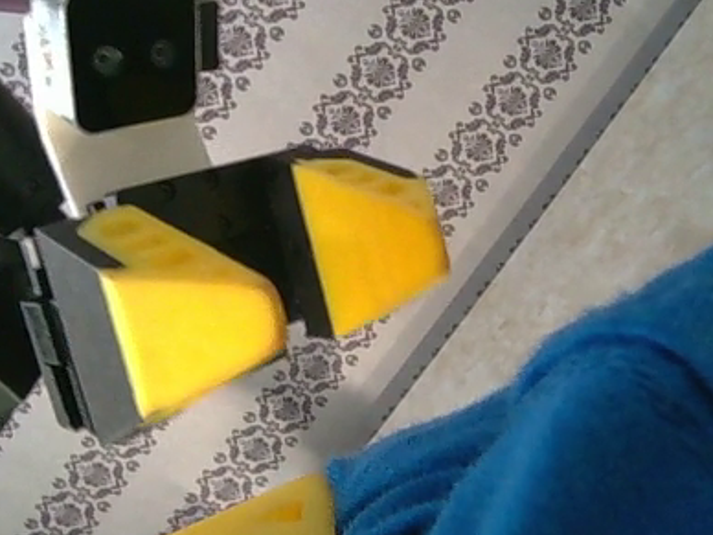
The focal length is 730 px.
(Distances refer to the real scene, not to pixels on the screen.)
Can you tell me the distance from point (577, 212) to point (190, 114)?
501 millimetres

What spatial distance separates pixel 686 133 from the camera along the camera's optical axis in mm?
586

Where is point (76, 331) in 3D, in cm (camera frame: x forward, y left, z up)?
(17.6, 6.9, -1.6)

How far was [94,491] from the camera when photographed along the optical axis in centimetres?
81.0

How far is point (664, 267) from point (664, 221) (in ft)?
0.158

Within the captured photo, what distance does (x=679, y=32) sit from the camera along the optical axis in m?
0.687

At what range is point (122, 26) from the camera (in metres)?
0.203

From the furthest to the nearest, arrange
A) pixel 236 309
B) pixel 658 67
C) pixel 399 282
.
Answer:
pixel 658 67 → pixel 399 282 → pixel 236 309

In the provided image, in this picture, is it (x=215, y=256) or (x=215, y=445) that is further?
(x=215, y=445)

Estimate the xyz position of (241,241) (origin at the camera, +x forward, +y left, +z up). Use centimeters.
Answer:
(23.4, 3.7, 0.9)

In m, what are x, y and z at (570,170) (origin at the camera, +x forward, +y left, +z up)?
(0.752, -0.221, 0.102)

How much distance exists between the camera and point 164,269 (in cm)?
16.0

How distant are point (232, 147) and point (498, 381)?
1.139 ft

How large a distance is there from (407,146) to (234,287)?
2.035 feet

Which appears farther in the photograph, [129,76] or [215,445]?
[215,445]

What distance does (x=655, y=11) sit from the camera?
2.480ft

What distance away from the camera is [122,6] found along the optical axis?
20.1 cm

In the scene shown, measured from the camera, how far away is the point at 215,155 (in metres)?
0.729

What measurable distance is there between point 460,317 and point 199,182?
0.588 m

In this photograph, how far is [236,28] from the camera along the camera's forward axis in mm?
697

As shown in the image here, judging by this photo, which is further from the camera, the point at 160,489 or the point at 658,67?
the point at 160,489

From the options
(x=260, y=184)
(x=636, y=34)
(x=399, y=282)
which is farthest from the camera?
(x=636, y=34)

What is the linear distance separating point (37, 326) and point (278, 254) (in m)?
0.078
